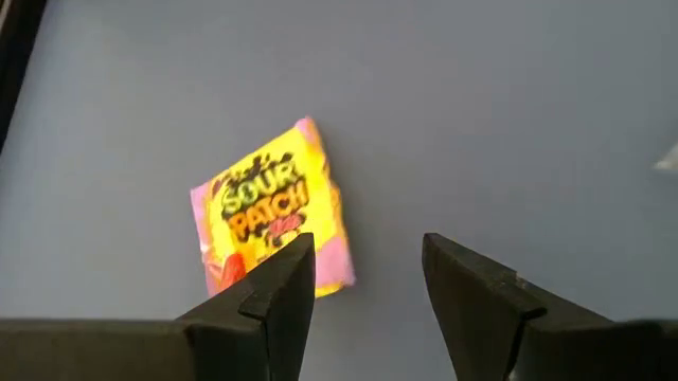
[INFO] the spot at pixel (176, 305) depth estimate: 0.157 metres
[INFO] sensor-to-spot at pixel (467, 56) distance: 0.139 metres
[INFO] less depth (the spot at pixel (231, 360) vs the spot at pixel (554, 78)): The spot at pixel (231, 360)
